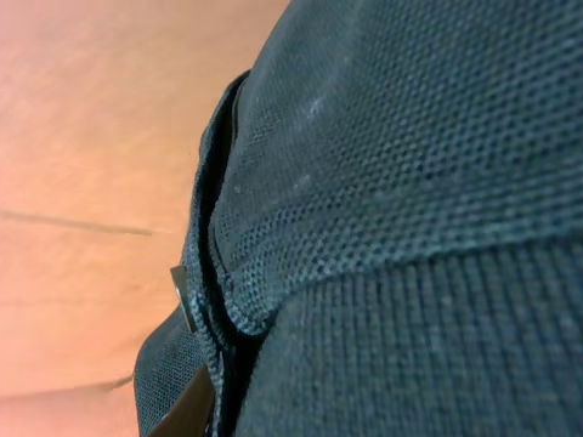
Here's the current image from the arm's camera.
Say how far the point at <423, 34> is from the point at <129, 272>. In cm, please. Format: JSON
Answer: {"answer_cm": 36}
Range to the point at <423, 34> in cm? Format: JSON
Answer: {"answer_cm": 6}
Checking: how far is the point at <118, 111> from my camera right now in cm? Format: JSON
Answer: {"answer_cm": 20}
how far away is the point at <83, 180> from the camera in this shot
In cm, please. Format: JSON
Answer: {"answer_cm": 24}
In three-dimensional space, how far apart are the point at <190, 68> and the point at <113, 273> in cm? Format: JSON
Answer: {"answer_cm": 24}
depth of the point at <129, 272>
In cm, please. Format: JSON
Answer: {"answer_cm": 37}
